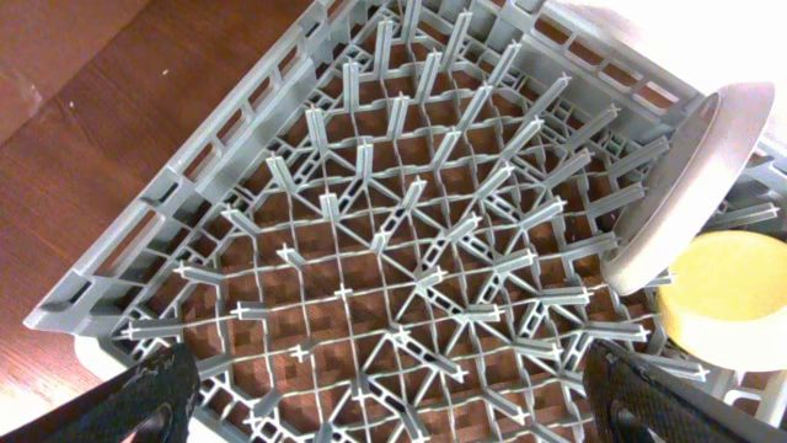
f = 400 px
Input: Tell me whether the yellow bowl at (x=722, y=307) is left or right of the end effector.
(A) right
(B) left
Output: (A) right
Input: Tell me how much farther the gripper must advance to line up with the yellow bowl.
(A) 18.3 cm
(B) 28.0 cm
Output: (A) 18.3 cm
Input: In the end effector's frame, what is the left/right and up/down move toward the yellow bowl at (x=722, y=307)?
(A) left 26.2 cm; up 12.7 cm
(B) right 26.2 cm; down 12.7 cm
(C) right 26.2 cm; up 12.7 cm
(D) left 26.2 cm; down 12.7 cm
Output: (B) right 26.2 cm; down 12.7 cm
